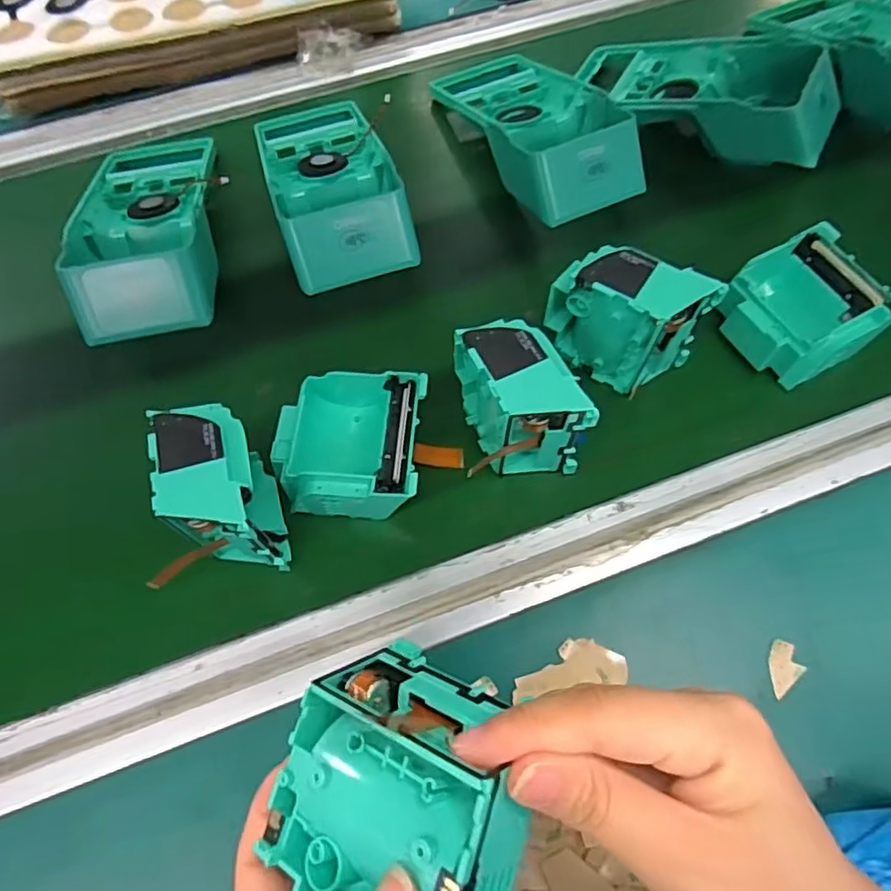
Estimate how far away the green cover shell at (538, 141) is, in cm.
44.4
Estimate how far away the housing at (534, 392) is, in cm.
33.4
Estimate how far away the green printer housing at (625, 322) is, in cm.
35.4
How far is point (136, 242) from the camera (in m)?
0.383
